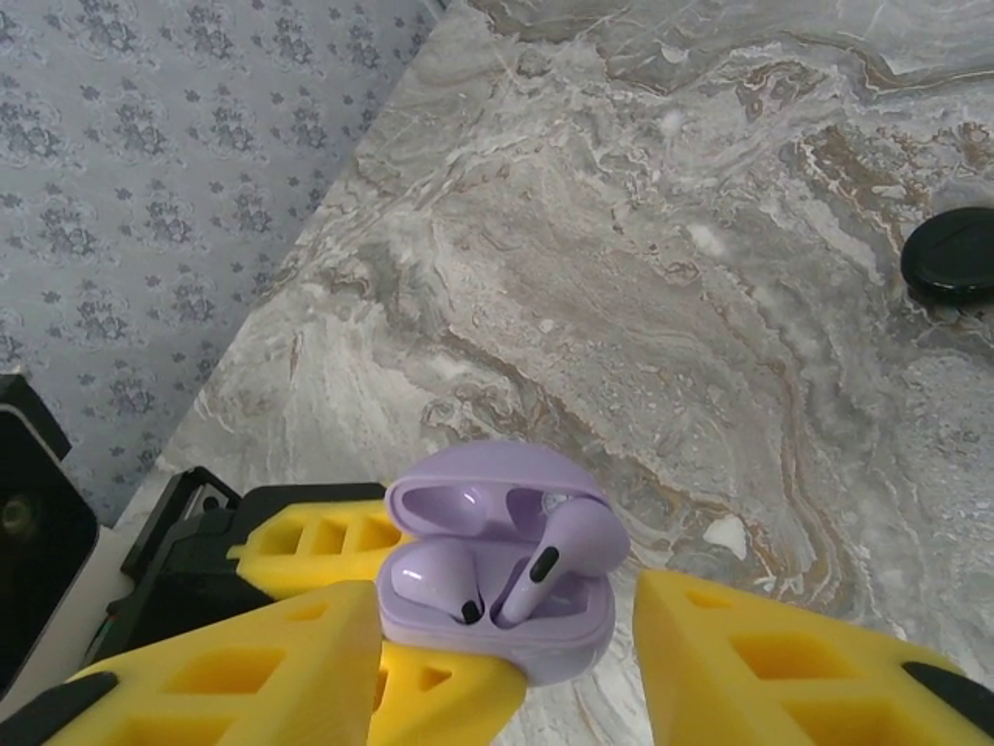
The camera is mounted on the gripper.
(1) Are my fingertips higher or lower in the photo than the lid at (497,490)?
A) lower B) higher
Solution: A
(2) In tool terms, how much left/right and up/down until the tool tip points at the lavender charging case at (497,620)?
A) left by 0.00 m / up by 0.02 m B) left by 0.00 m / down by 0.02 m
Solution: B
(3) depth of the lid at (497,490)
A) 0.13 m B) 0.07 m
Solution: A
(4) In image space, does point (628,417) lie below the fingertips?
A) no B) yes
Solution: A
